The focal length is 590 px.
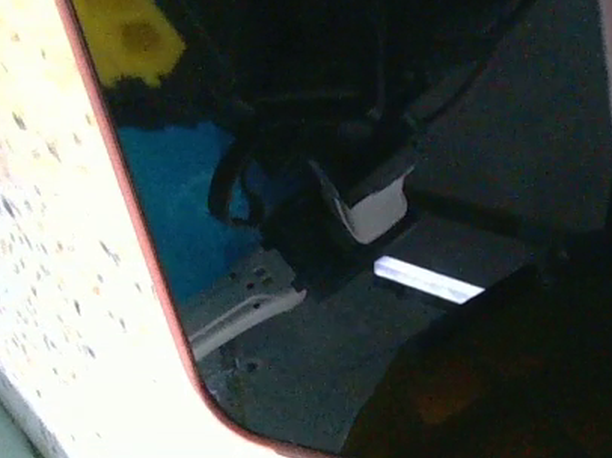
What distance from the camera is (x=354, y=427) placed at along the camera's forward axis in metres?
0.083

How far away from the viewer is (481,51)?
0.057 meters

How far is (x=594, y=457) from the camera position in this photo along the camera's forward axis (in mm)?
60

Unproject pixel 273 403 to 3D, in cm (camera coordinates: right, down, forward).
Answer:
(-0.5, 2.8, 9.5)

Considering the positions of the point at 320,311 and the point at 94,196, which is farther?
the point at 94,196

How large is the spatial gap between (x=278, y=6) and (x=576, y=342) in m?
0.052

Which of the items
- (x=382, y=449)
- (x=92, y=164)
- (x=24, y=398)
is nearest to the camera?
(x=382, y=449)

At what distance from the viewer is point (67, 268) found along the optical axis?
13.9 cm

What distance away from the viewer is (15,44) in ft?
0.399

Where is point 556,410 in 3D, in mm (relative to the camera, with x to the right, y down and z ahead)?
(28, 20, 62)

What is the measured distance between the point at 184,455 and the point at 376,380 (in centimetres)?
7.0

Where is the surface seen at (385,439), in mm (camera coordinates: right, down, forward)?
(11, 29, 79)

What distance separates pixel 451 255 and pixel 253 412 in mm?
49

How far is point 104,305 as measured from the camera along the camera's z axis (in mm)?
132

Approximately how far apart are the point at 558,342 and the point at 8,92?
119 millimetres

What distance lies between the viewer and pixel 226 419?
10.4 cm

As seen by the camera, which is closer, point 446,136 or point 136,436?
point 446,136

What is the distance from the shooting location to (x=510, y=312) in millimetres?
63

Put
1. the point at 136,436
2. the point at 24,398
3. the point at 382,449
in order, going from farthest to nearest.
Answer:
the point at 24,398, the point at 136,436, the point at 382,449

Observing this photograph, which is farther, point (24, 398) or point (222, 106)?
point (24, 398)

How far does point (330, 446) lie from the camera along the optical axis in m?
0.087

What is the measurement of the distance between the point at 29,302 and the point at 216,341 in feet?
0.265

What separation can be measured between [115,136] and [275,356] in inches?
1.73
